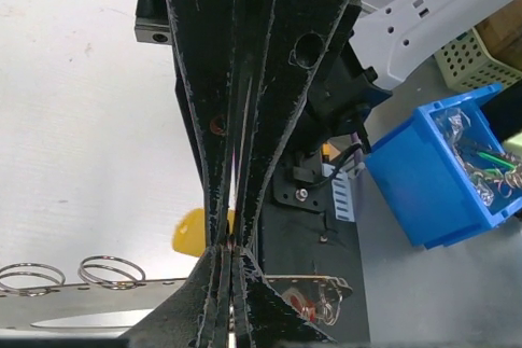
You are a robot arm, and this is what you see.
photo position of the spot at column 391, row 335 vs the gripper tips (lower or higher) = lower
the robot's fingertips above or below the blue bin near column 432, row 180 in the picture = below
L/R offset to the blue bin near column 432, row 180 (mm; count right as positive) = 224
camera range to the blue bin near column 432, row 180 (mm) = 532
